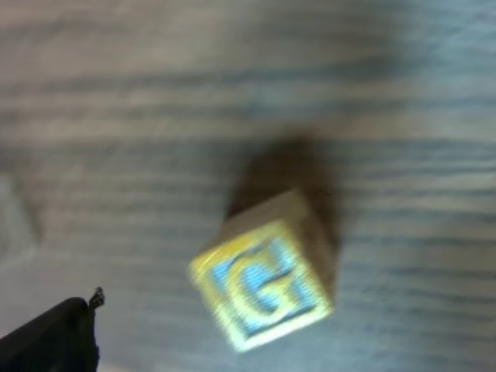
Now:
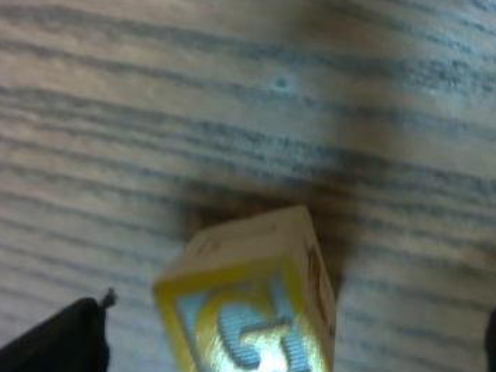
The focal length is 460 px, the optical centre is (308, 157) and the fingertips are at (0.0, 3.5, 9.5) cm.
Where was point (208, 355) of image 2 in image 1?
[241, 308]
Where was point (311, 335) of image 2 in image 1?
[310, 278]
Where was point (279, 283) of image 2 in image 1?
[279, 245]
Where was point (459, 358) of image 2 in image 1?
[446, 284]
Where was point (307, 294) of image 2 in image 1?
[303, 249]
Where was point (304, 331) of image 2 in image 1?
[304, 276]
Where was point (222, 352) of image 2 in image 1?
[249, 304]
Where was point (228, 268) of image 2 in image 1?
[241, 240]
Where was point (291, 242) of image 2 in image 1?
[286, 214]
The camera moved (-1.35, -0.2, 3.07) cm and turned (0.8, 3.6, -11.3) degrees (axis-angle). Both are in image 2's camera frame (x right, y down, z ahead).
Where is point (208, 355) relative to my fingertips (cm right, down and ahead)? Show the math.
In image 1: (241, 308)
Lens distortion: small
Corrected for the turn = (241, 308) rotated by (-0.8, -3.6, 11.3) degrees = (181, 298)
Shift in y = 298 − 355 = -57 px
Pixels from centre = 298 − 157 = 141 px
Depth = (focal length × move down − pixels from centre × move ahead) / shift = (460 × (-0.2) − 141 × 3.07) / (-57) = (-92 − 432.87) / (-57) = -524.87 / (-57) = 9.2 cm
Right of the camera = (x − centre x) × depth / focal length = (208 − 308) × 9.2 / 460 = -2.0 cm
Down from the camera = (y − centre y) × depth / focal length = (355 − 157) × 9.2 / 460 = 4.0 cm
From the fingertips = (right, down, depth) − fingertips = (-2.0, 4.0, 9.2) − (0.0, 3.5, 9.5) = (-2.0, 0.5, -0.3) cm
Between the fingers? yes
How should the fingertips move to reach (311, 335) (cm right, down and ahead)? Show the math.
In image 1: (310, 278)
Lens distortion: small
Corrected for the turn = (310, 278) rotated by (-0.8, -3.6, 11.3) degrees = (257, 280)
Shift in y = 280 − 335 = -55 px
Pixels from centre = 280 − 157 = 123 px
Depth = (focal length × move down − pixels from centre × move ahead) / shift = (460 × (-0.2) − 123 × 3.07) / (-55) = (-92 − 377.61) / (-55) = -469.61 / (-55) = 8.5 cm
Right of the camera = (x − centre x) × depth / focal length = (311 − 308) × 8.5 / 460 = 0.1 cm
Down from the camera = (y − centre y) × depth / focal length = (335 − 157) × 8.5 / 460 = 3.3 cm
From the fingertips = (right, down, depth) − fingertips = (0.1, 3.3, 8.5) − (0.0, 3.5, 9.5) = (0.1, -0.2, -1.0) cm
Between the fingers? yes
